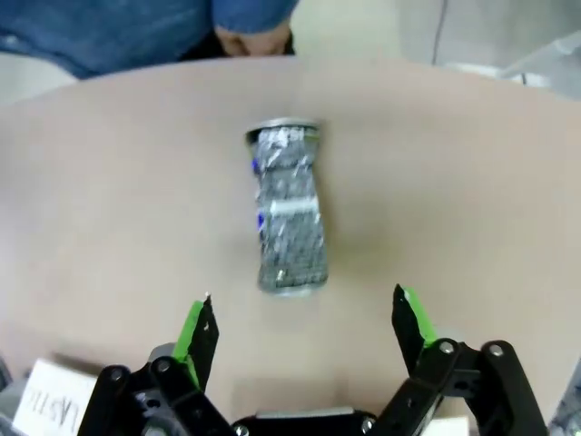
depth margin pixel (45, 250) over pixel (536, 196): 74 millimeters
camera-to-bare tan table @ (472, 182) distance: 228 millimeters
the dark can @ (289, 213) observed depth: 210 millimeters
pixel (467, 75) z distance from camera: 215 millimeters
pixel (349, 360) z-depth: 264 millimeters
